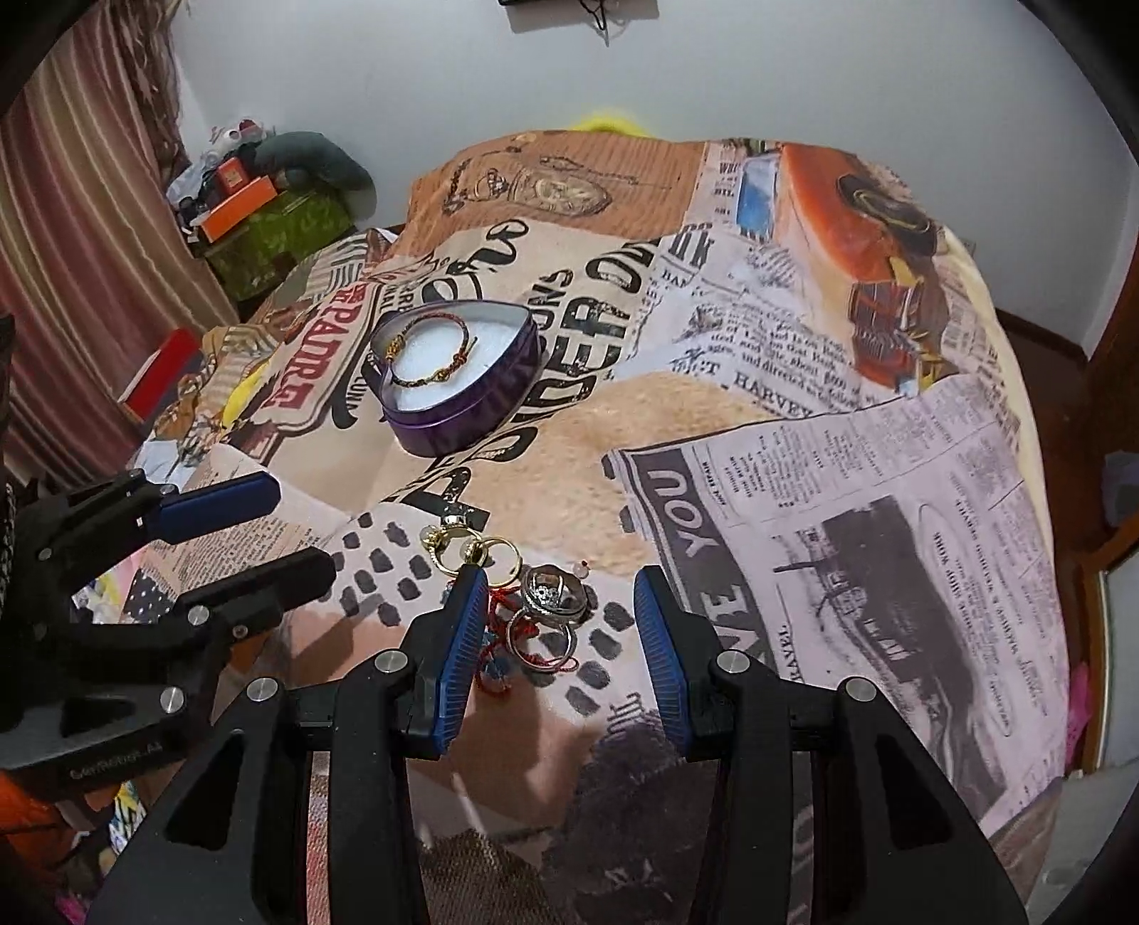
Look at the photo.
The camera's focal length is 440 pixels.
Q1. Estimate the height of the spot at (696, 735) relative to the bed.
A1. Roughly 81 millimetres.

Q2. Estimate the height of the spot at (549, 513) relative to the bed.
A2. Roughly 22 millimetres.

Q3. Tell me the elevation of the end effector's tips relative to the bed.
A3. Roughly 35 millimetres.

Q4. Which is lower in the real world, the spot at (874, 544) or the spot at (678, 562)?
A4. The spot at (874, 544).

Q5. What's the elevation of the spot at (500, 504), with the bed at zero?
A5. Roughly 21 millimetres.

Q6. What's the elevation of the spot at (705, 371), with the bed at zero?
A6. Roughly 22 millimetres.

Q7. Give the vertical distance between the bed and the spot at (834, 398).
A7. Roughly 0 millimetres.

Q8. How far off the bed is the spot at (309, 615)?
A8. Roughly 23 millimetres.

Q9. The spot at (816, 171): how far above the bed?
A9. Roughly 46 millimetres.

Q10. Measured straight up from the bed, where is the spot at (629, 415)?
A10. Roughly 19 millimetres.

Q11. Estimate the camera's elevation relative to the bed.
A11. Roughly 160 millimetres.

